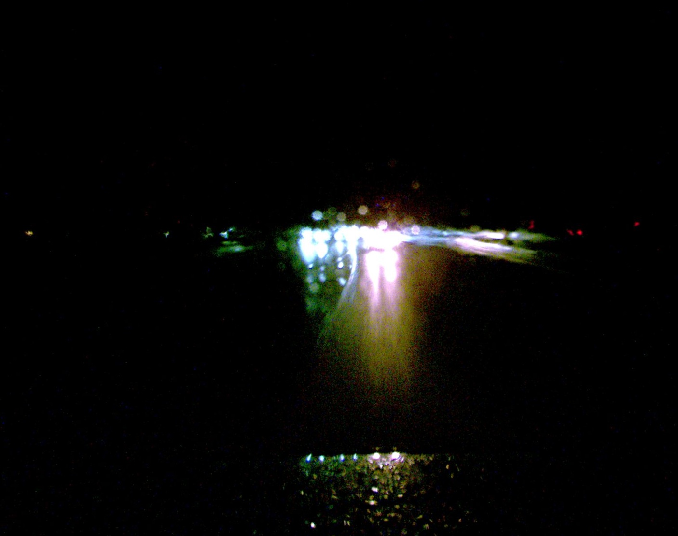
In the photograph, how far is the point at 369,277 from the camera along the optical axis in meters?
14.5

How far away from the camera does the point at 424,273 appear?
47.5 feet

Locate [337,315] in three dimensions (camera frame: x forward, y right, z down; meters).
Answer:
(8.63, -0.03, 0.91)

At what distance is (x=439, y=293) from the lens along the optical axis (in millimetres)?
10408

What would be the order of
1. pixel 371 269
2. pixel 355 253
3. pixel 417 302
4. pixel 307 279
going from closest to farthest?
pixel 417 302, pixel 307 279, pixel 371 269, pixel 355 253

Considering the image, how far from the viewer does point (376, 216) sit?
220ft

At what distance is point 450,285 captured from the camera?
1157 cm

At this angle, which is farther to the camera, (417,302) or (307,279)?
(307,279)

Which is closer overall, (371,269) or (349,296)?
(349,296)

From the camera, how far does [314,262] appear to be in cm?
2218

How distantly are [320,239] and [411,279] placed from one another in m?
35.8

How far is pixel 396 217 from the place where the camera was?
61.8m

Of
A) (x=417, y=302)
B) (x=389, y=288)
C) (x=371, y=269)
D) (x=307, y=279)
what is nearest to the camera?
(x=417, y=302)

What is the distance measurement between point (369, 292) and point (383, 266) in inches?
264

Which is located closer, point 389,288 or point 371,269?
point 389,288

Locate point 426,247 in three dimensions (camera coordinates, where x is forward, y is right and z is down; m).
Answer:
(27.75, 5.60, -1.25)

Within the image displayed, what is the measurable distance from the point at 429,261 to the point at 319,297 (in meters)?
8.42

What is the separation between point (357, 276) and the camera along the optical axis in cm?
1481

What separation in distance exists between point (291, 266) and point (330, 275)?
223 inches

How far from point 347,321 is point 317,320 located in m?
0.58

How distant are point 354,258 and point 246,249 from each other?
1482 centimetres

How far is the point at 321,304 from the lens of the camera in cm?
1015

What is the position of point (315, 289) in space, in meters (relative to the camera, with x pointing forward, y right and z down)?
(12.58, -0.65, 0.59)
